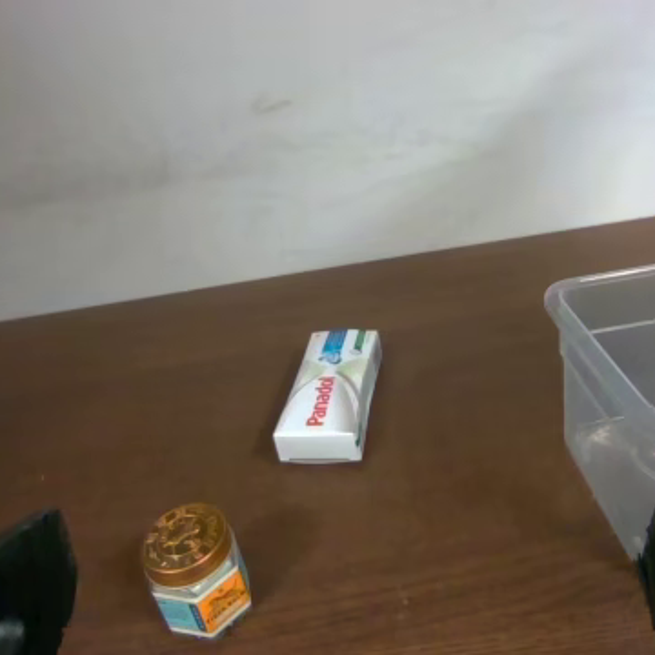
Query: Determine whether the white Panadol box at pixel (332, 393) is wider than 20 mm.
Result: yes
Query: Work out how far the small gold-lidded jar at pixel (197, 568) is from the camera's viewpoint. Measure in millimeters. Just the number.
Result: 248
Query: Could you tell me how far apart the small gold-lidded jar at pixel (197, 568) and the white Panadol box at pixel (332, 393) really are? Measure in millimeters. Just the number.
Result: 152
